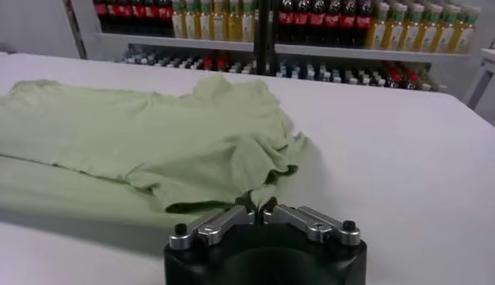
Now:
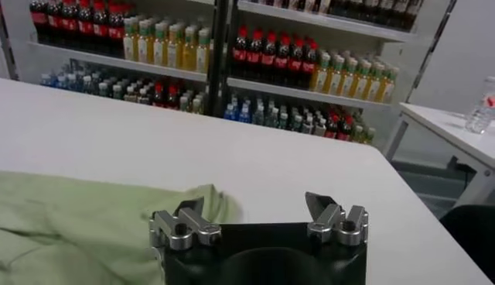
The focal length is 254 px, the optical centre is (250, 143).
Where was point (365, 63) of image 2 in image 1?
[434, 8]
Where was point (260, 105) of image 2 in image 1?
[310, 71]
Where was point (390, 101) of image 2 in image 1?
[467, 50]
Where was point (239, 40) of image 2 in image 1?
[285, 2]
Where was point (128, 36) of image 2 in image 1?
[176, 13]
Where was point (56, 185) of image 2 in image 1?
[128, 136]
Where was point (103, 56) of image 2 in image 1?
[156, 37]
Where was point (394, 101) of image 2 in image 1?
[473, 49]
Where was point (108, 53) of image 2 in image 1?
[160, 34]
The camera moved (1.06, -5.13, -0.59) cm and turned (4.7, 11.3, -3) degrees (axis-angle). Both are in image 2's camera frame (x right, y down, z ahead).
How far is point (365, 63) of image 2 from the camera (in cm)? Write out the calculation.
In image 1: (434, 8)
Lens distortion: small
With the camera's turn undone = (434, 8) rotated by (-4.7, -11.3, 3) degrees = (367, 54)
Parallax in y = 54 - 63 = -9 px, too small to triangulate
Depth: about 130.9 cm
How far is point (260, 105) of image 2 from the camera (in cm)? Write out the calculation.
In image 1: (310, 71)
Lens distortion: small
With the camera's turn undone = (310, 71) rotated by (-4.7, -11.3, 3) degrees = (261, 97)
Parallax in y = 97 - 105 = -8 px, too small to triangulate
Depth: about 141.0 cm
